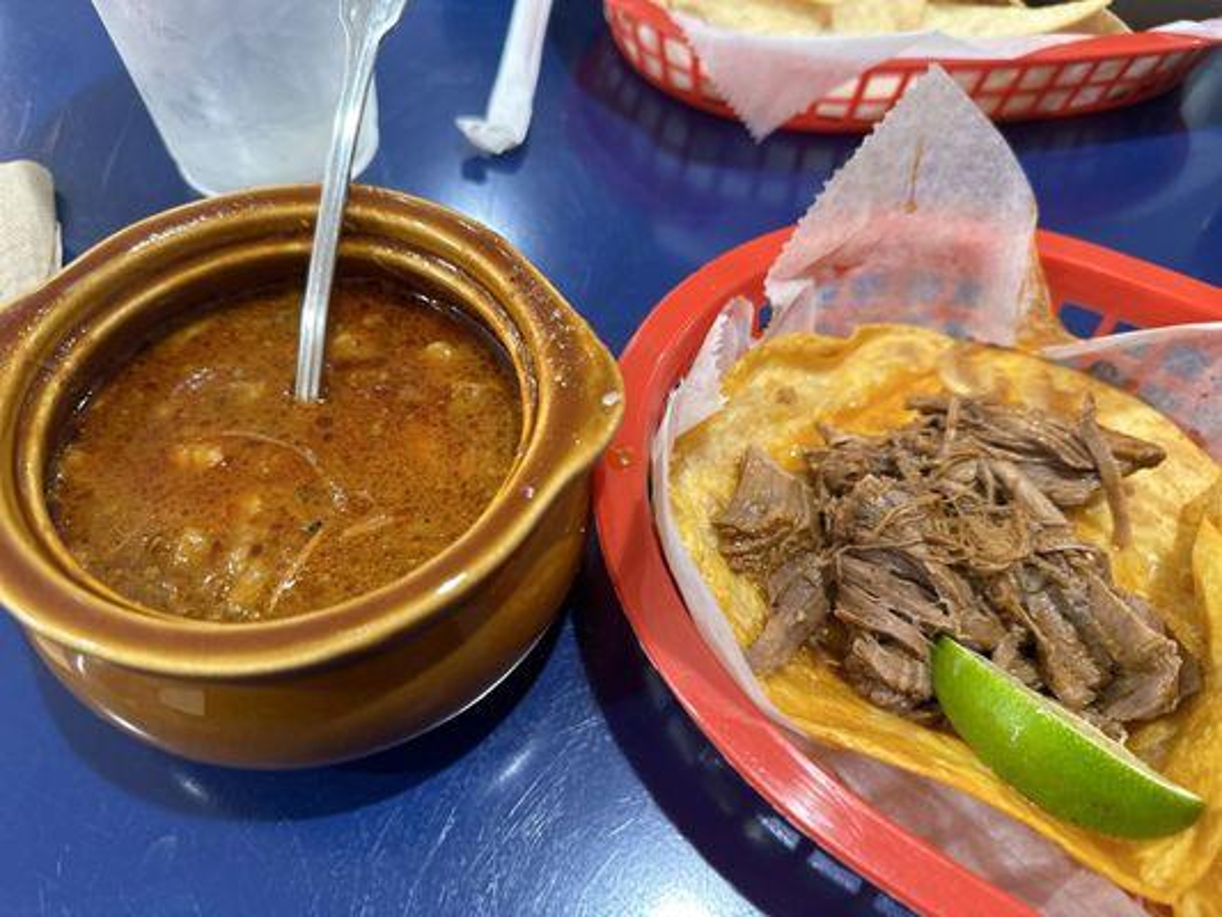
The 3D distance between the shredded beef at 957,558 and the consome broth at 283,464 comes to 15.0 cm.
Along the camera's viewing axis, the consome broth is 29.2 cm out.
Of the two, the lime wedge and the shredded beef, the farther is the shredded beef.
The z-distance from the camera to the spot at pixel 400,239 is 31.0 cm.
The camera sees the spot at pixel 757,439 at a depth of 35.3 cm.
The spot at pixel 507,312 appears at a camera distance of 29.5 cm.
From where the picture was taken, the spot at pixel 1152,698 is about 30.5 cm away.
